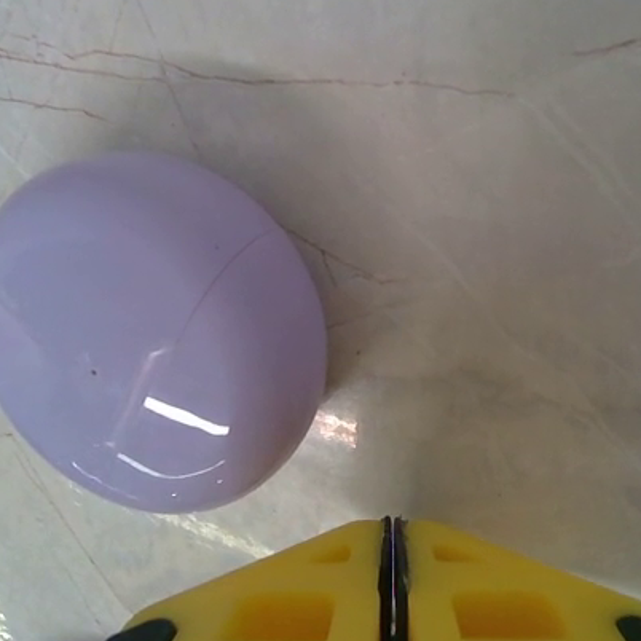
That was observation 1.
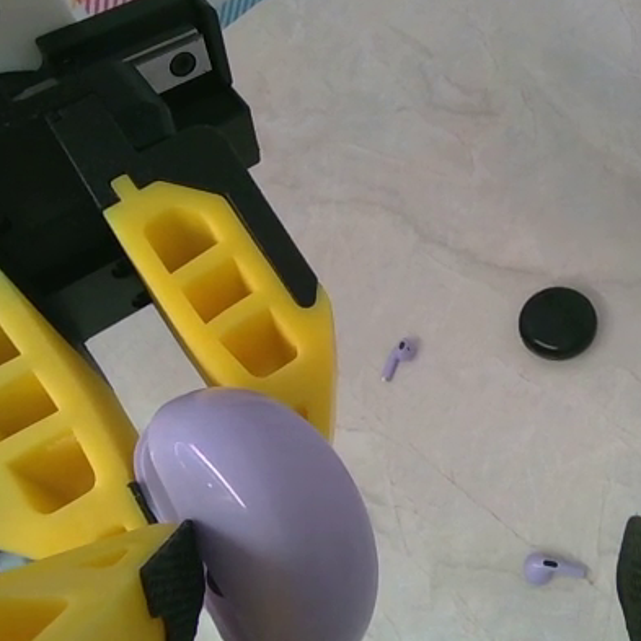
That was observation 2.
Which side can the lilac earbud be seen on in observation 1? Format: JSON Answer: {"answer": "left"}
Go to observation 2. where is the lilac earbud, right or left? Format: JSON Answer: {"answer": "right"}
